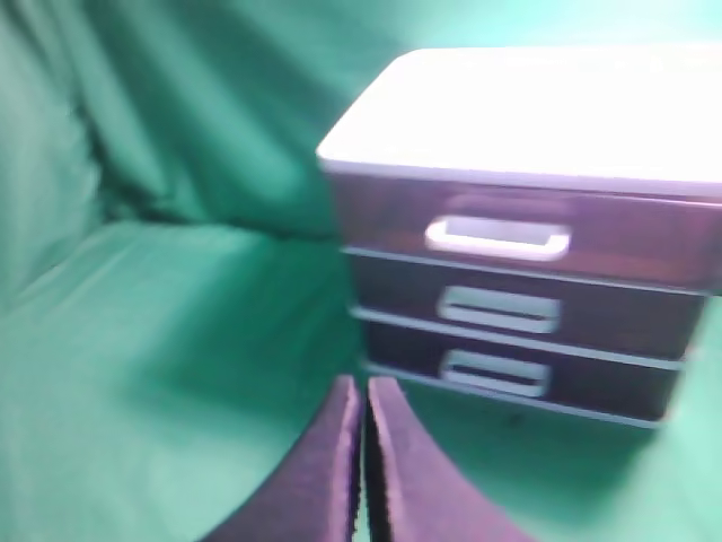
Camera distance of pixel (77, 322), in meters? 0.855 m
Estimate the camera's range to the white bar handle at pixel (496, 236). Report lengths in meters. 0.449 m
Guess how far pixel (32, 482) is from the lens. Report lengths in meters. 0.636 m
I'm trying to tell which is farther from the camera, pixel (654, 223) or pixel (236, 42). pixel (236, 42)
How far does pixel (133, 470) lie from the point of view of this shot, in meters? 0.626 m
How far is the white bar handle at pixel (496, 236) from pixel (133, 470), in meters? 0.481 m
Is pixel (641, 274) out past 1 m from the camera? (yes/no) no
